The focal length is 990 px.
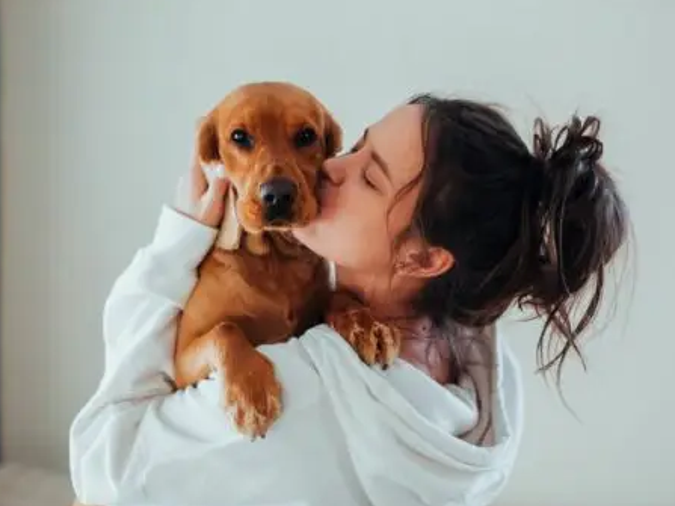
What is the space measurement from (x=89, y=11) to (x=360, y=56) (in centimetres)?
73

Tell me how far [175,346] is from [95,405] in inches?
4.4

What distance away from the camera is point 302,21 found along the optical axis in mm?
2360

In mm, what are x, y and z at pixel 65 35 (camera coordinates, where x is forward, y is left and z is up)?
(2555, 700, 560)

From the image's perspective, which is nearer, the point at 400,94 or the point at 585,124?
the point at 585,124

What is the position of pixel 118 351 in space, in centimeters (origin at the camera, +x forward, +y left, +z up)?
(114, 25, -11)

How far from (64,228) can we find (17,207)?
0.15 metres

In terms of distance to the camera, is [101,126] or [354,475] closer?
[354,475]

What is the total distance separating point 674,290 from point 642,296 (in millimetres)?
69

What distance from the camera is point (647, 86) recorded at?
2167mm

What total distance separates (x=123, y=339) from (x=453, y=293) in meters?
0.38

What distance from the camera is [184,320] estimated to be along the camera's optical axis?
3.77 ft

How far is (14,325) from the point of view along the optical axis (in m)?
2.67

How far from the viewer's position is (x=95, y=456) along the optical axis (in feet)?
3.41

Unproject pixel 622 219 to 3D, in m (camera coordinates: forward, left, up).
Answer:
(1.13, -0.33, 0.04)

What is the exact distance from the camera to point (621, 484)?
2.25 m

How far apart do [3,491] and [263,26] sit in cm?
130

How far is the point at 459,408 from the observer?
1.10 metres

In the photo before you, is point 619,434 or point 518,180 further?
point 619,434

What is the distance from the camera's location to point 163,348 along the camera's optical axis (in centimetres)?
114

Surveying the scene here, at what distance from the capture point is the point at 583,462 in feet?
7.43
